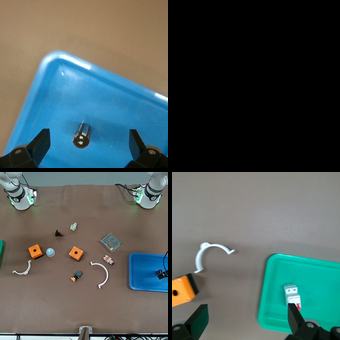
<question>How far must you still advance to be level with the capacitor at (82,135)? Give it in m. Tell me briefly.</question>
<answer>Estimated 0.059 m.</answer>
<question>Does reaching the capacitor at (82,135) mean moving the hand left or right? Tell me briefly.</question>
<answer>Left, judging by the image.</answer>
